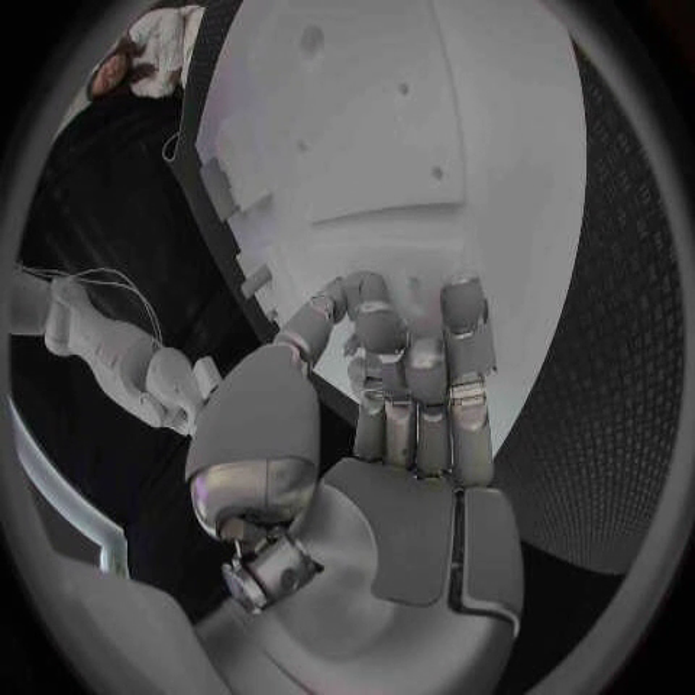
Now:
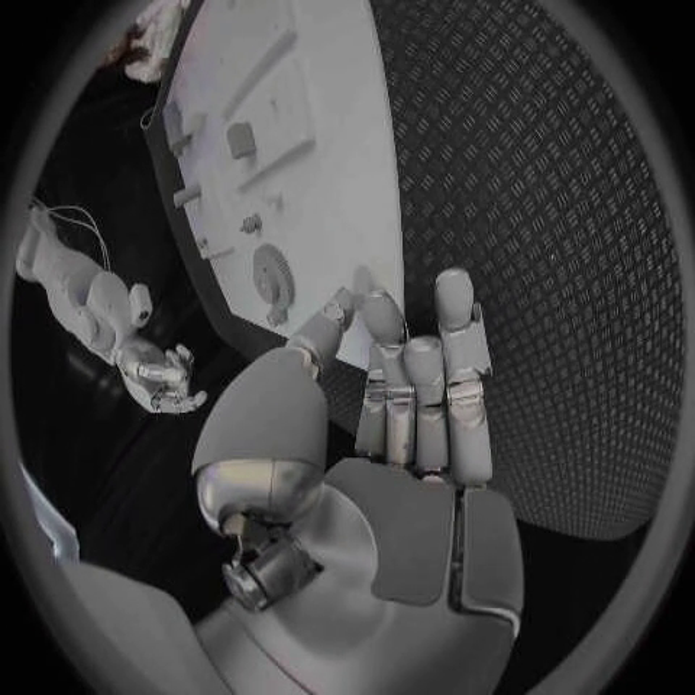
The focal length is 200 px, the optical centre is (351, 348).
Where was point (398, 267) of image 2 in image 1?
[503, 437]
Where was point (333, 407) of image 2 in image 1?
hidden
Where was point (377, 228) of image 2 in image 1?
[496, 415]
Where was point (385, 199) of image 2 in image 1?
[511, 407]
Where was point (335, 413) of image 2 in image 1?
hidden
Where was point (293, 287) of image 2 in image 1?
hidden
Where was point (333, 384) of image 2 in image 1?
hidden
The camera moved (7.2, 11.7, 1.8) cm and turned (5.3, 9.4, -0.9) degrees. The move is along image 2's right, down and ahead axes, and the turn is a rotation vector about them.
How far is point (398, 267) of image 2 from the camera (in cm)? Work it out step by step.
Match in image 1: (503, 437)
Lens distortion: too large to triangulate
Depth ≈ 12.6 cm
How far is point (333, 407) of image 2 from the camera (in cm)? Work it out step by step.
Match in image 1: hidden, so can't triangulate
Depth ≈ 32.1 cm
